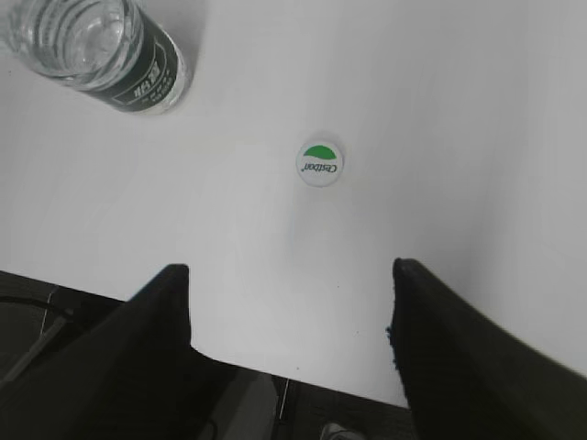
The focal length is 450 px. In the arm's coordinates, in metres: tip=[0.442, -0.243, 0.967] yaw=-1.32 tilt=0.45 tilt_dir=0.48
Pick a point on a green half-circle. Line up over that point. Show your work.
Green half-circle: pixel (320, 151)
Going straight down, the gripper lands at: (316, 242)
Gap right in the picture ≈ 0.003 m
Gap up in the picture ≈ 0.061 m
Picture right, in the arm's axes = (cos(yaw), sin(yaw)) = (cos(-1.32), sin(-1.32)) = (0.248, -0.969)
Picture up, in the arm's axes = (-sin(yaw), cos(yaw)) = (0.969, 0.248)
Move = gap right × picture right + gap up × picture up = 0.003 × (0.248, -0.969) + 0.061 × (0.969, 0.248) = (0.060, 0.012) m
Goal = tip + move = (0.442, -0.243) + (0.060, 0.012) = (0.502, -0.231) m
Length of the move = √(0.060² + 0.012²) = 0.061 m
Lined up already (within 0.02 m)? 0.061 ≥ 0.02, so no
